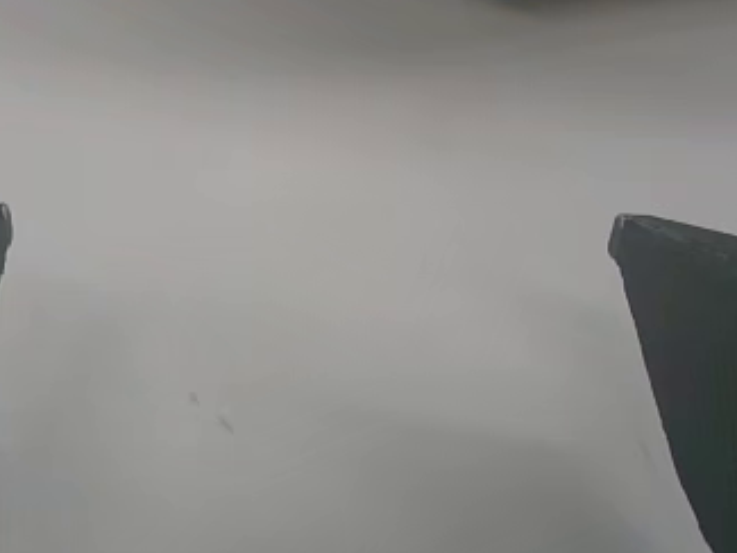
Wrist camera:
### Can you tell me whether the point at (236, 354) or the point at (717, 356) is closer to the camera?
point at (717, 356)

### I want to know how far the point at (631, 266) is from the camera. (in centimeters) Number only.
10.1

### Is the point at (706, 524) or is the point at (71, 551) the farther one from the camera?
point at (71, 551)

### What's the range from the camera to the point at (674, 307) in centimeters? Number only.
9.3

### Say the depth of the point at (66, 486). (in centimeters) Number only.
11.3

